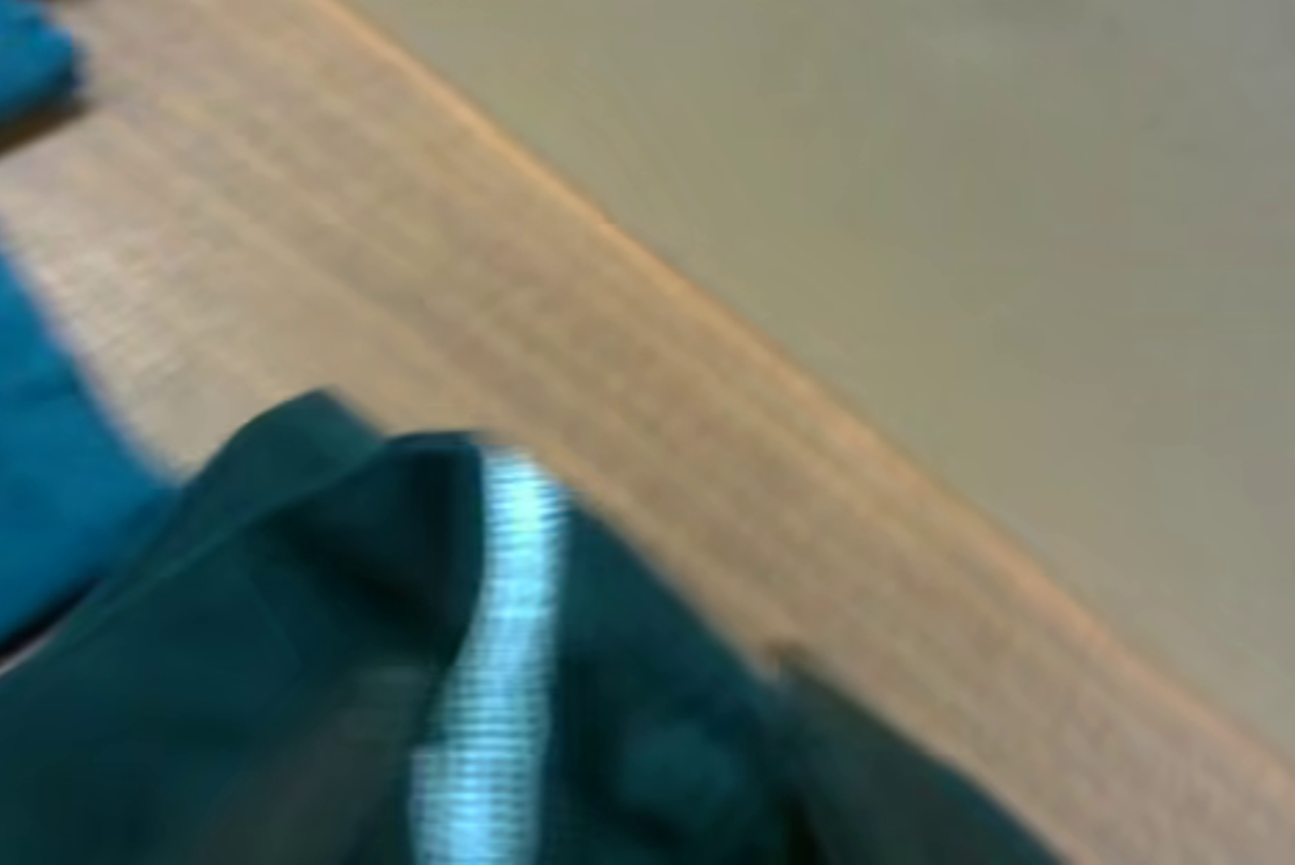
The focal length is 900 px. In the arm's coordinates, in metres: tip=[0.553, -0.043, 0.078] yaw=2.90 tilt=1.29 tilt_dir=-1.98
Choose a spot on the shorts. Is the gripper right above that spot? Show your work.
Shorts: at (274, 675)
Where the gripper would land: below the picture
Gap right in the picture ≈ -0.021 m
Gap up in the picture ≈ 0.027 m
Picture right, in the arm's axes = (cos(yaw), sin(yaw)) = (cos(2.90), sin(2.90)) = (-0.971, 0.239)
Picture up, in the arm's axes = (-sin(yaw), cos(yaw)) = (-0.239, -0.971)
Move = gap right × picture right + gap up × picture up = -0.021 × (-0.971, 0.239) + 0.027 × (-0.239, -0.971) = (0.014, -0.031) m
Target = tip + move = (0.553, -0.043) + (0.014, -0.031) = (0.567, -0.074) m
Distance to move = √(0.014² + (-0.031)²) = 0.034 m
Lined up (within 0.02 m)? 0.034 ≥ 0.02, so no
